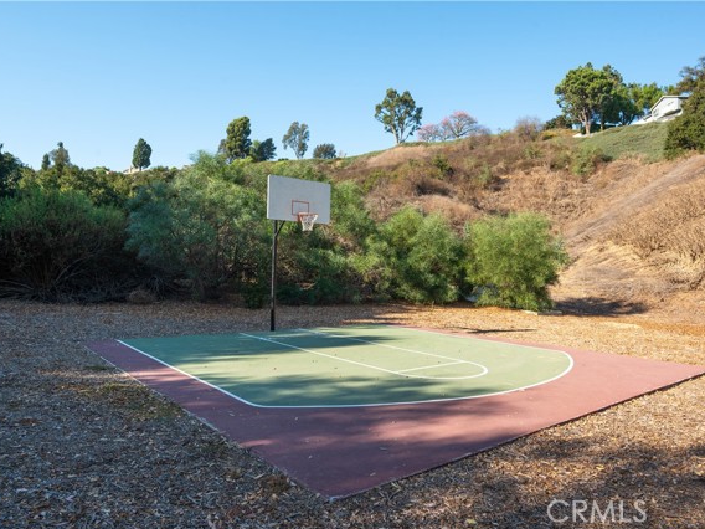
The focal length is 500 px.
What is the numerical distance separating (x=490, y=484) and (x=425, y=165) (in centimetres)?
3238

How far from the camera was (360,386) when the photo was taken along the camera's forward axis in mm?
5804

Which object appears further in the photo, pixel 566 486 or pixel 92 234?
pixel 92 234

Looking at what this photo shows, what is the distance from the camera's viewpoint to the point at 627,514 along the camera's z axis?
9.58 feet

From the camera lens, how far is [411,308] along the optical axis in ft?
50.1

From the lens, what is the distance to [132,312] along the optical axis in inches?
468

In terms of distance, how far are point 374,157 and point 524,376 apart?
40213 millimetres

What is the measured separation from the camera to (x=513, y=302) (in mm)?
15260

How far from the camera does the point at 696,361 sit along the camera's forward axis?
789 centimetres

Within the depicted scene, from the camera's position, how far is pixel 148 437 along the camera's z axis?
397 cm

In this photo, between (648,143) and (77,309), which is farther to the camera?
(648,143)

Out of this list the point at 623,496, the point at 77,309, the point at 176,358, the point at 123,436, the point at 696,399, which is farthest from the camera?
the point at 77,309

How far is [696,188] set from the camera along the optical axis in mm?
19998

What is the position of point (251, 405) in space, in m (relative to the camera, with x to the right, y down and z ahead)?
(-1.00, 1.39, 4.94)

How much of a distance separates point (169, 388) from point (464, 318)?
958 centimetres

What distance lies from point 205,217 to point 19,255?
183 inches

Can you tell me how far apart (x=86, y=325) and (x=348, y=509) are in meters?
8.46

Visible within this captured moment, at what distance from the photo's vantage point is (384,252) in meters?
15.2

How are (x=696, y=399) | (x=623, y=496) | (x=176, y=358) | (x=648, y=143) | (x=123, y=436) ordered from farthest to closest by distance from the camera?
(x=648, y=143)
(x=176, y=358)
(x=696, y=399)
(x=123, y=436)
(x=623, y=496)

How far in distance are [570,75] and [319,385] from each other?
58.3 m

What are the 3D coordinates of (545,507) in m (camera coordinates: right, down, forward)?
(1.16, 1.46, 2.99)

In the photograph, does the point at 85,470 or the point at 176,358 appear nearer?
the point at 85,470

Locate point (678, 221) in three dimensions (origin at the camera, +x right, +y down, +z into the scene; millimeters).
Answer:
(12424, -1635, 18892)
